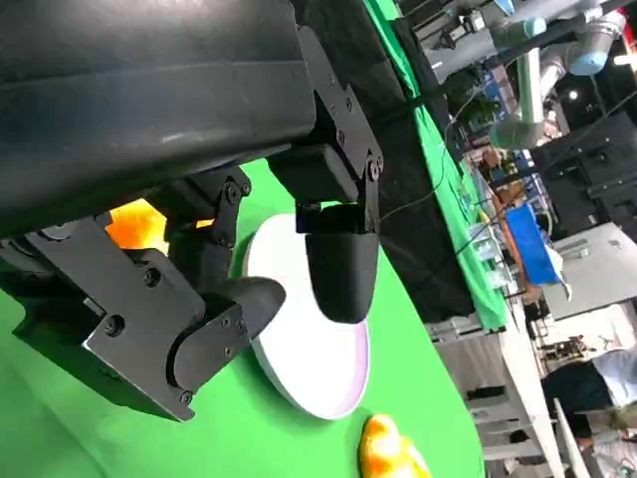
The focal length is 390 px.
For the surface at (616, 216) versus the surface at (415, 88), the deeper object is the surface at (616, 216).
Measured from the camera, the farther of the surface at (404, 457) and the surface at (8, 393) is the surface at (404, 457).
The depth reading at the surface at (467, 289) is 111 cm.
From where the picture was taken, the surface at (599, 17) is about 147 cm away.
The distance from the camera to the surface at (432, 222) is 106 cm.
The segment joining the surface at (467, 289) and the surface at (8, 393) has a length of 109 cm.
